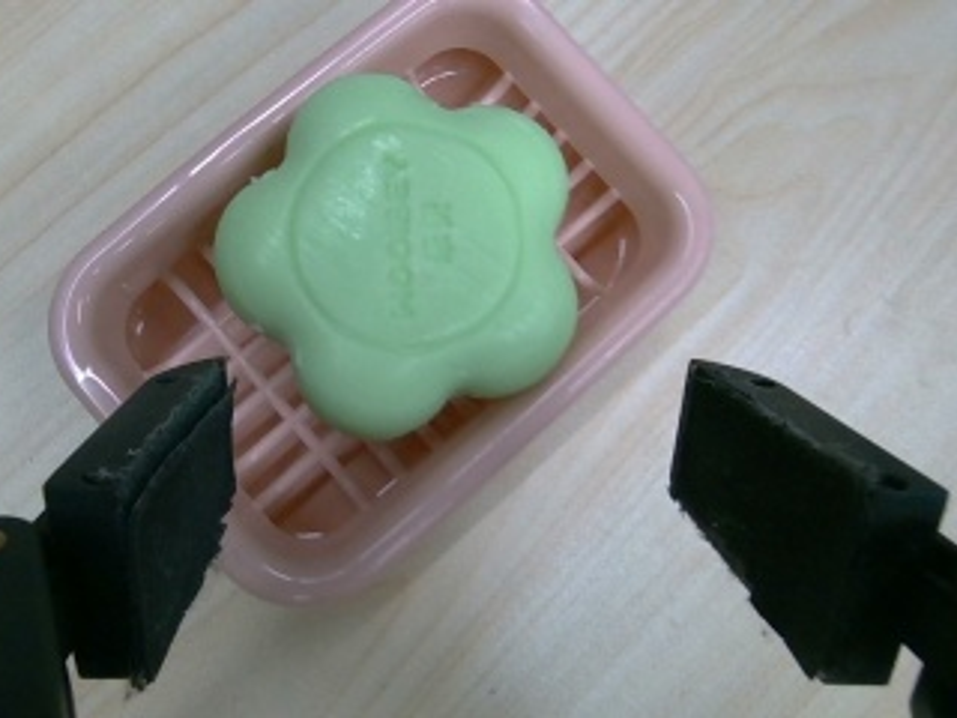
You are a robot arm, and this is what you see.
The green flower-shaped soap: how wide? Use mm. 62
